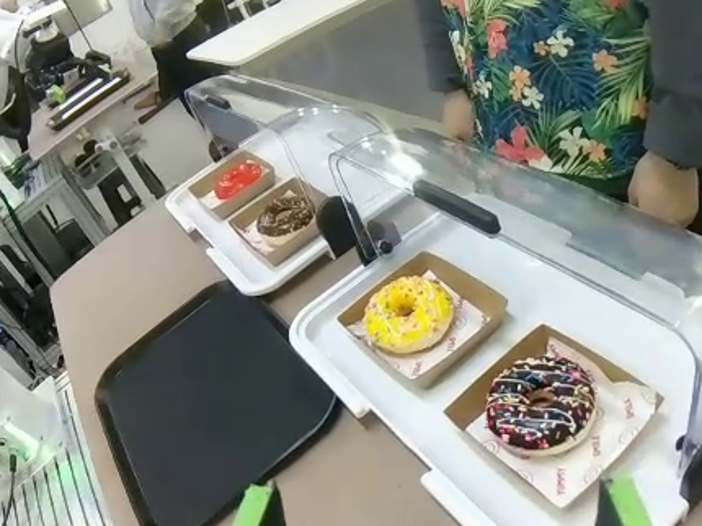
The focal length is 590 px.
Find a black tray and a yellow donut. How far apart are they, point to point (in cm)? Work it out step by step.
Black tray: pixel (208, 405), depth ≈ 64.8 cm
Yellow donut: pixel (407, 317), depth ≈ 61.8 cm
Offset across the image ≈ 25.4 cm
Depth offset = 64.8 − 61.8 = 3.0 cm
Total distance = √(offset across the image² + depth offset²) = √(25.4² + 3.0²) = 25.6 cm
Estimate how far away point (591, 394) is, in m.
0.473
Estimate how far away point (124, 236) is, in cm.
103.5
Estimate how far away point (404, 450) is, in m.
0.534
